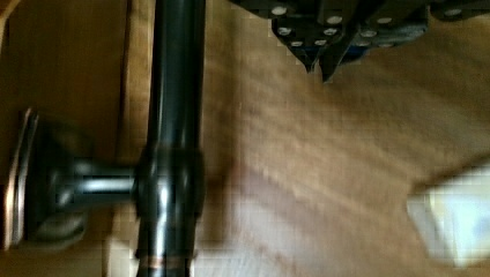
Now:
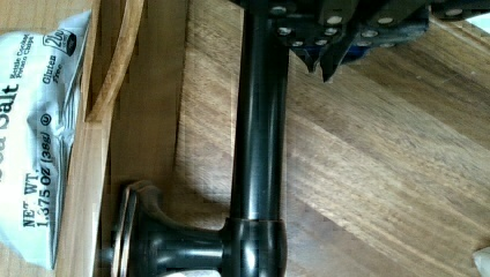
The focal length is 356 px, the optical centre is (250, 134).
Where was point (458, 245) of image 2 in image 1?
[388, 190]
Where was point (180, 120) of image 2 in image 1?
[125, 86]
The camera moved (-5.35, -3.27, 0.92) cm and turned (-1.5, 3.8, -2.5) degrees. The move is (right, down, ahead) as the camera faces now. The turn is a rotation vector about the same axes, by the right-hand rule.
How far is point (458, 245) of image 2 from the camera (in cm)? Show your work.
In image 1: (388, 190)
Lens distortion: small
Corrected for the turn = (388, 190) rotated by (1.5, -3.8, 2.5) degrees = (359, 185)
Disparity in x = 359 - 458 = -99 px
Pixels from centre = 359 - 250 = 109 px
Depth = (focal length * move right - pixels from centre * move ahead) / disparity = (356 * (-5.35) - 109 * 0.92) / (-99) = (-1904.6 - 100.28) / (-99) = -2004.88 / (-99) = 20.3 cm
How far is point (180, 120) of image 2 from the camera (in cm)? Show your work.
In image 1: (125, 86)
Lens distortion: small
Corrected for the turn = (125, 86) rotated by (1.5, -3.8, 2.5) degrees = (100, 69)
Disparity in x = 100 - 180 = -80 px
Pixels from centre = 100 - 250 = -150 px
Depth = (focal length * move right - pixels from centre * move ahead) / disparity = (356 * (-5.35) - (-150) * 0.92) / (-80) = (-1904.6 - (-138)) / (-80) = -1766.6 / (-80) = 22.1 cm
